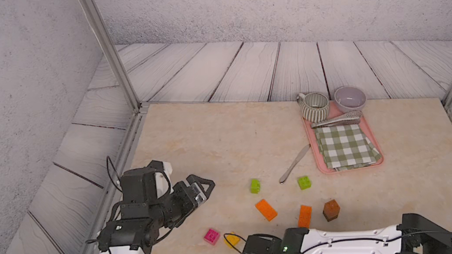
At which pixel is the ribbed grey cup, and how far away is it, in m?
(315, 106), 1.129 m
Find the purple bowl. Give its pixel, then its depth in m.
(351, 99), 1.204 m
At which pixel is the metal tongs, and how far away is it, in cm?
(351, 118), 112.8 cm
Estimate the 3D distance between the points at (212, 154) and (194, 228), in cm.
25.8
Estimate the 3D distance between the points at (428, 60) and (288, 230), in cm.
83.9
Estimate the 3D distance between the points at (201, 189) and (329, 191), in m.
0.438
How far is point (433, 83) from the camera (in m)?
1.219
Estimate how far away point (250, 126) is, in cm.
117.2
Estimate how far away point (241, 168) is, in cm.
105.9
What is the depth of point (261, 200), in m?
0.973
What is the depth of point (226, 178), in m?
1.027
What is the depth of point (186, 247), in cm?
88.7
